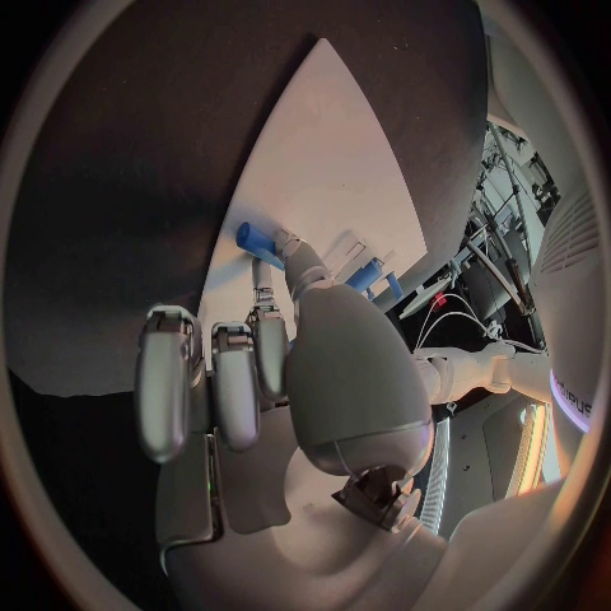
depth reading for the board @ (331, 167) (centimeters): 9.5
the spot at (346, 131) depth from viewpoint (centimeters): 7.9
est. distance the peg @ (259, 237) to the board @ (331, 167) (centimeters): 6.0
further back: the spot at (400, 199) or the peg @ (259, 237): spot at (400, 199)
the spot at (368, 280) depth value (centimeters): 19.1
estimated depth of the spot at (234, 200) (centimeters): 8.7
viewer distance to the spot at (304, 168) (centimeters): 9.0
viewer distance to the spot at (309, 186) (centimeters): 10.1
